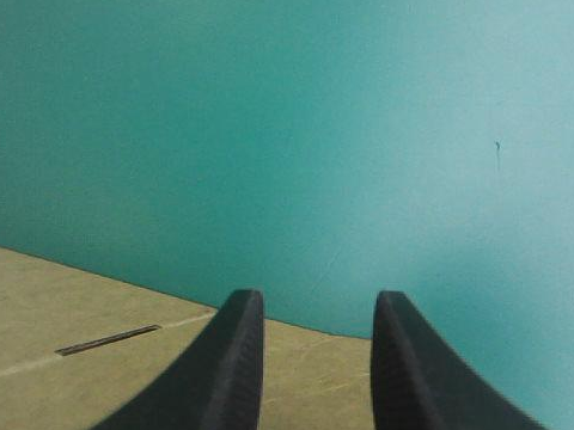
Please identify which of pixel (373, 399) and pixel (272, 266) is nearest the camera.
Pixel (373, 399).

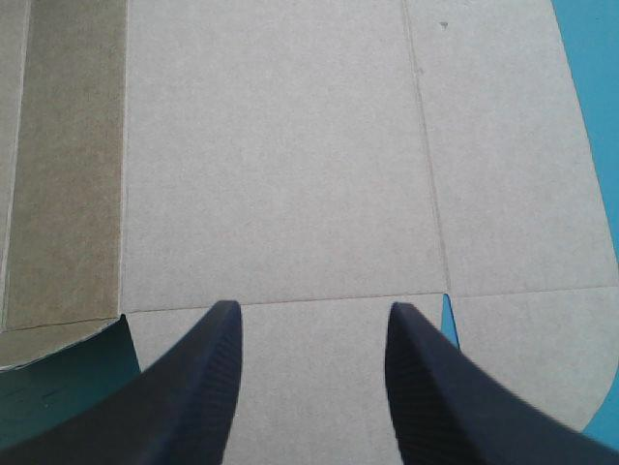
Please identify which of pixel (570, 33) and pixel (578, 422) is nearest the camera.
Pixel (578, 422).

